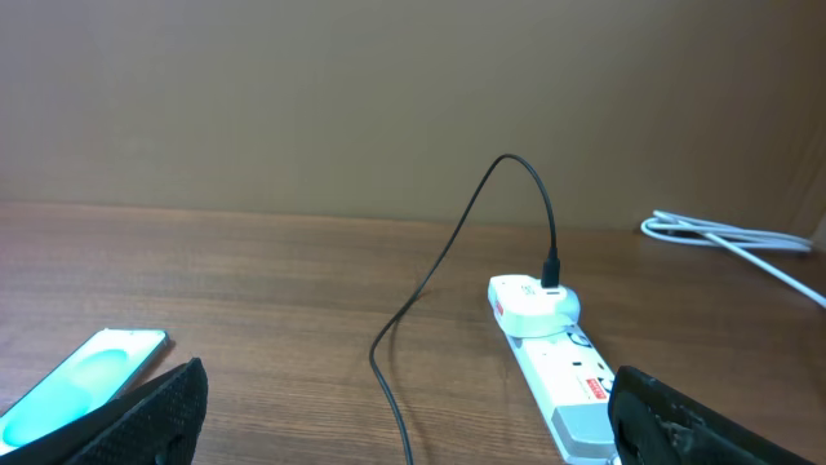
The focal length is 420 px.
Is the phone still farther away than 18 inches along the line the tool tip is pointing? no
